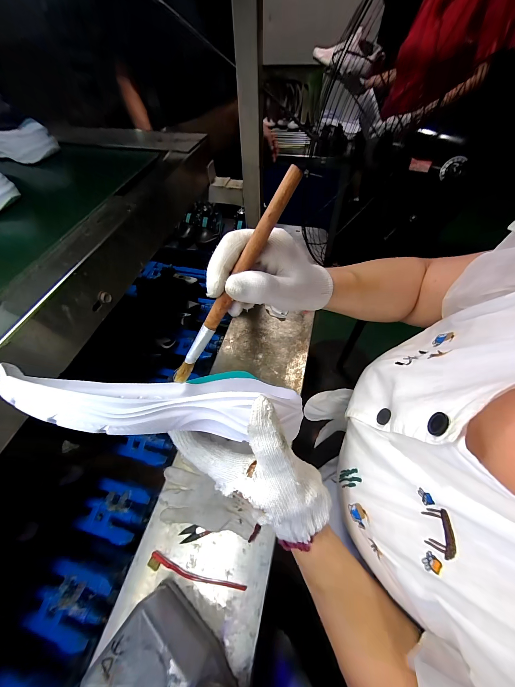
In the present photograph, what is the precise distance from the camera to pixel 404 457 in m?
0.200

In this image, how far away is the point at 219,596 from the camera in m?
0.396

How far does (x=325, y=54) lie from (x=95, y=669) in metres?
1.862

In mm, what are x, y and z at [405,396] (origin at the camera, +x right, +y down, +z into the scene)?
(134, 48, 222)

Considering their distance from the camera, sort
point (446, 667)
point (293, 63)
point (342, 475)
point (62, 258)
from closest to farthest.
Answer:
point (446, 667) < point (342, 475) < point (62, 258) < point (293, 63)

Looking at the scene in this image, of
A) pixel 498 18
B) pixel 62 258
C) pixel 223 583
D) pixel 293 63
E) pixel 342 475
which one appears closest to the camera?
pixel 342 475

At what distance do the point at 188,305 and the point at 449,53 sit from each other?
119.3 cm

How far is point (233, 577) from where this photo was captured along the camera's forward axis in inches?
16.19

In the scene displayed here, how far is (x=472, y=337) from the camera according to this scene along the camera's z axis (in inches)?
8.30

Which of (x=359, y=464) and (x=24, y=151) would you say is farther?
(x=24, y=151)

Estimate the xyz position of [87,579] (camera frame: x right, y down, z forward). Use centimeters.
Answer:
(-30.9, 42.8, 44.2)

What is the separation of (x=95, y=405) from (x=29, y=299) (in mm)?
196

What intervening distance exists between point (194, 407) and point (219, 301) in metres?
0.083

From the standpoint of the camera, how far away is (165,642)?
0.307 m

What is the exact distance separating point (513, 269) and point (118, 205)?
1.505 feet

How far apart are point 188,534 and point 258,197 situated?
0.704 meters

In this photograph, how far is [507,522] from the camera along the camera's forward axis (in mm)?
135

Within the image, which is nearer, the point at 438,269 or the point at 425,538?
the point at 425,538

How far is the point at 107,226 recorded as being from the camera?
327 mm

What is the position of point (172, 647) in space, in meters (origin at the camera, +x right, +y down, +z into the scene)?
(-0.107, 0.384, 0.307)

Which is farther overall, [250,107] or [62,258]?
[250,107]

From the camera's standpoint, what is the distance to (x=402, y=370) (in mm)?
251

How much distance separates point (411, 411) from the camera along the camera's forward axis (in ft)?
0.659
